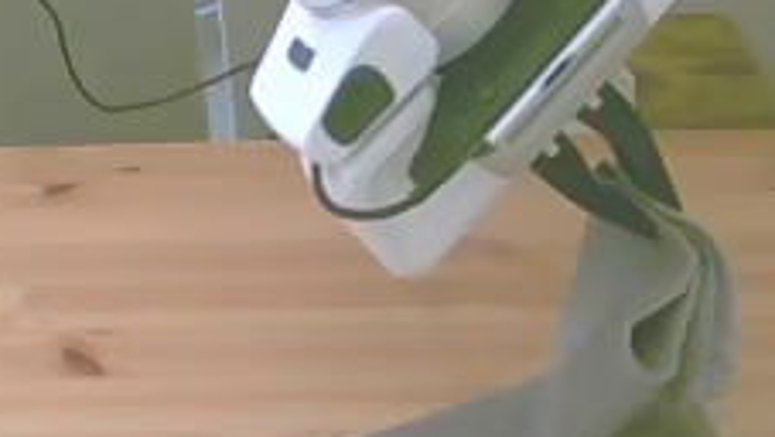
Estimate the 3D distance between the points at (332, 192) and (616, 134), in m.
0.14
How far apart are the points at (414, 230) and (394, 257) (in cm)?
1.5
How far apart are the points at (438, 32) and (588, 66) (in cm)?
9.3
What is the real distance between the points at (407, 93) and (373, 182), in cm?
4.3
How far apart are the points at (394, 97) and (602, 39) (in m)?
0.10
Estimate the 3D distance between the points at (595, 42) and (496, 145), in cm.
6.0
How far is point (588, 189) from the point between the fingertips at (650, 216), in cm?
5.4
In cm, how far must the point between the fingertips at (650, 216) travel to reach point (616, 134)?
6.3
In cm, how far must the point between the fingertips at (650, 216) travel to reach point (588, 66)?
10.8
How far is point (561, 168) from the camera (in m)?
0.60
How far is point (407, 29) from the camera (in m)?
0.50
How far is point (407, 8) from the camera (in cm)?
49.8
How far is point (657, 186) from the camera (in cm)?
62.5
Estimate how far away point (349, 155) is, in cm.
53.2
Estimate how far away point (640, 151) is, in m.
0.61
